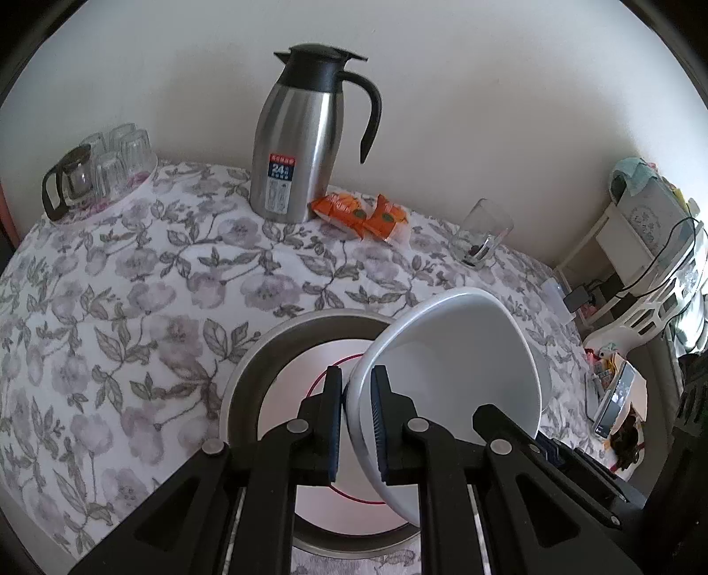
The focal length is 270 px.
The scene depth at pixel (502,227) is 39.4 centimetres.
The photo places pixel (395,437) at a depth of 7.5 centimetres.
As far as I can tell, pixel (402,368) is 16.6 centimetres from the camera.
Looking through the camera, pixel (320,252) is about 38.7 centimetres away.
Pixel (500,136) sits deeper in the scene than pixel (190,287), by 11.3 centimetres.
